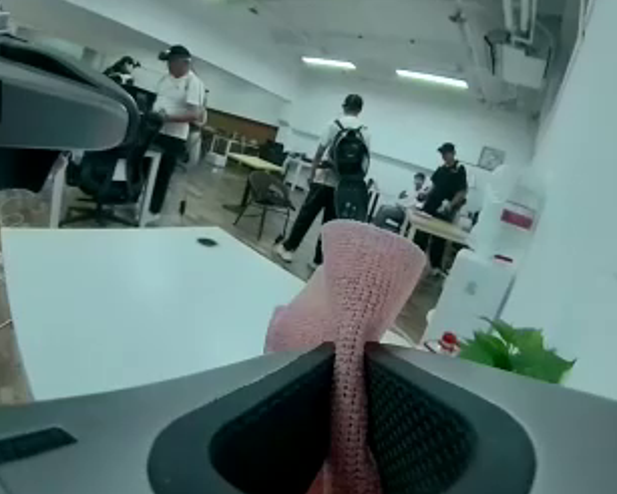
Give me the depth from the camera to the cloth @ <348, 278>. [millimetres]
About 119 millimetres
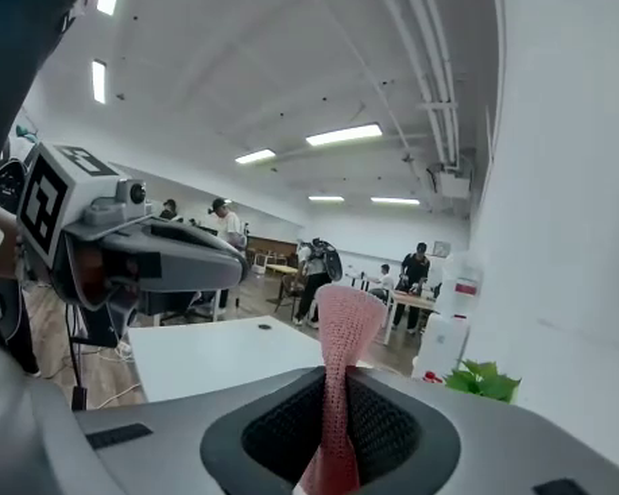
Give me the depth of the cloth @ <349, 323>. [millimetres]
About 109 millimetres
